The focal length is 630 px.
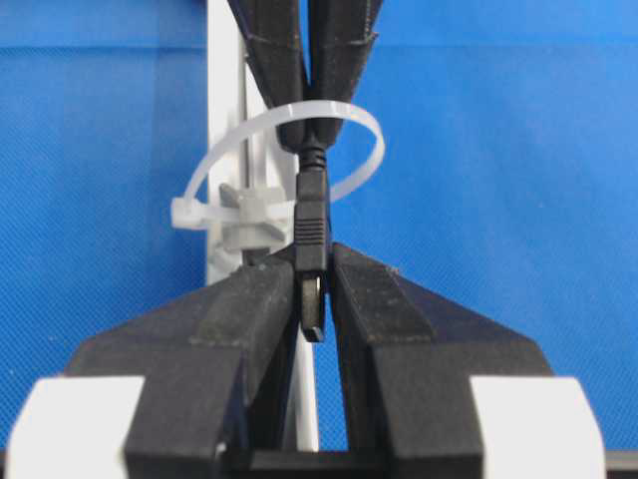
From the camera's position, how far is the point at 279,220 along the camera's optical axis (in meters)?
0.190

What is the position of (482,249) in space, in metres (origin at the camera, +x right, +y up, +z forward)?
(0.062, -0.005, 0.223)

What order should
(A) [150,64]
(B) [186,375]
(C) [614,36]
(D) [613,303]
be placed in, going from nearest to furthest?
(B) [186,375] < (D) [613,303] < (A) [150,64] < (C) [614,36]

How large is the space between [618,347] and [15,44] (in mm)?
250

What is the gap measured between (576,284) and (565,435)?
0.171 metres

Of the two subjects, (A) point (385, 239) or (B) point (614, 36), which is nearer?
(A) point (385, 239)

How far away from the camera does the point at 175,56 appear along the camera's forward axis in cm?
25.4

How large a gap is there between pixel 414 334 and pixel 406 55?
206 millimetres

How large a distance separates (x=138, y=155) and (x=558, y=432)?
195mm

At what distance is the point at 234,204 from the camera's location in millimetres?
196

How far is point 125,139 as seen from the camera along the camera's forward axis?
0.234 meters

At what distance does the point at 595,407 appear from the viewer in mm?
198

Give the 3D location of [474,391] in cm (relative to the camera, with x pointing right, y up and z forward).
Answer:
(1.8, -1.7, 6.7)

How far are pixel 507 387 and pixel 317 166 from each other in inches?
4.10

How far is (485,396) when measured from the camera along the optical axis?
0.066 meters

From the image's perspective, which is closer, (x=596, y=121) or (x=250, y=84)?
(x=250, y=84)

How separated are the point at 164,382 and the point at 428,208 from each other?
0.173m

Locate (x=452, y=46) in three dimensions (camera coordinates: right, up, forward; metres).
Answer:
(0.062, 0.080, 0.269)

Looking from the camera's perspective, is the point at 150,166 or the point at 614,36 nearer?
the point at 150,166

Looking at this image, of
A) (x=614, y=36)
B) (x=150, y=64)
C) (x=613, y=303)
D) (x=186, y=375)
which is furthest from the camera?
(x=614, y=36)

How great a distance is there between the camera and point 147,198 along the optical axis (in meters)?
0.222

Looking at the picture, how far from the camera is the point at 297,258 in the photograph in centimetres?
14.3

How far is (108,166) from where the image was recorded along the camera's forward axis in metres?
0.228
